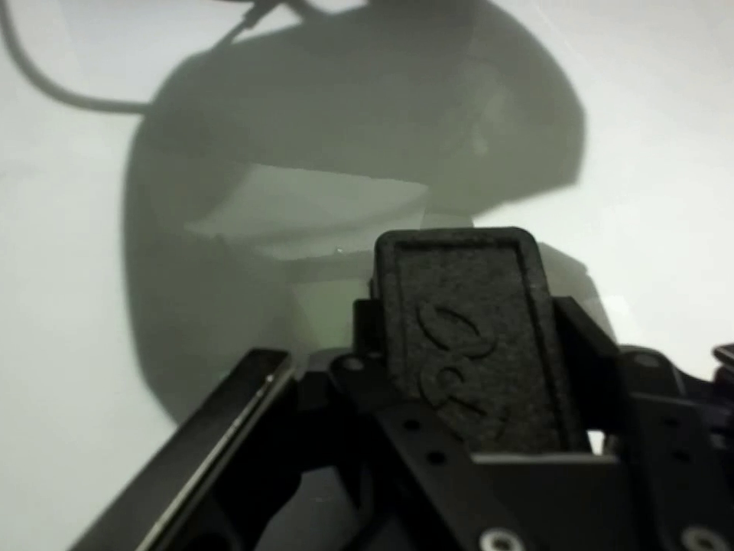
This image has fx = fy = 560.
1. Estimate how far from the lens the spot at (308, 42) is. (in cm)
37.5cm
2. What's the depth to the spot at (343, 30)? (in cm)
39.1cm
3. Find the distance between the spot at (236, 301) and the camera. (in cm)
22.8cm
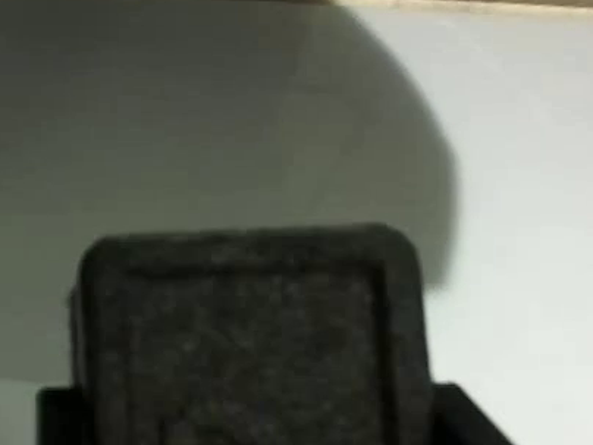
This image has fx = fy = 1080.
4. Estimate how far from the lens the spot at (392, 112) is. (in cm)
41.7cm
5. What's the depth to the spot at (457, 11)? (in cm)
49.5cm
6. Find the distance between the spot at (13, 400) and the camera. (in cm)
26.3cm
